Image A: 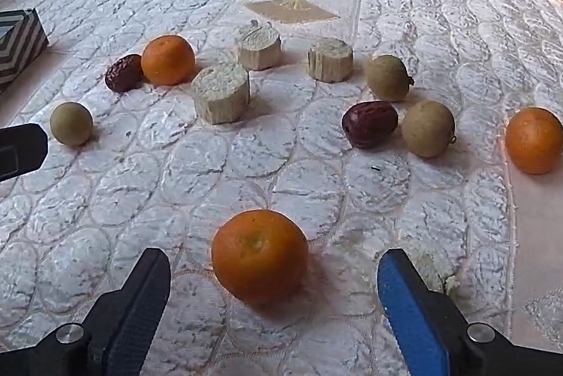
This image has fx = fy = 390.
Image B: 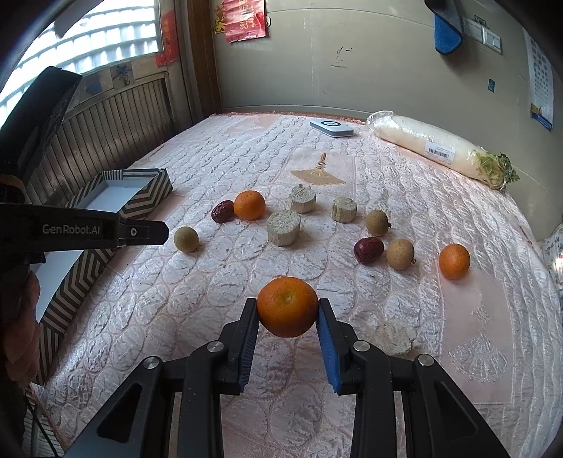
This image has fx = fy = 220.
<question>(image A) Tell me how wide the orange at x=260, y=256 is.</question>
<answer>~3.5 cm.</answer>
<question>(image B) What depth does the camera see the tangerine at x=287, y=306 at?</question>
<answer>~10.4 cm.</answer>
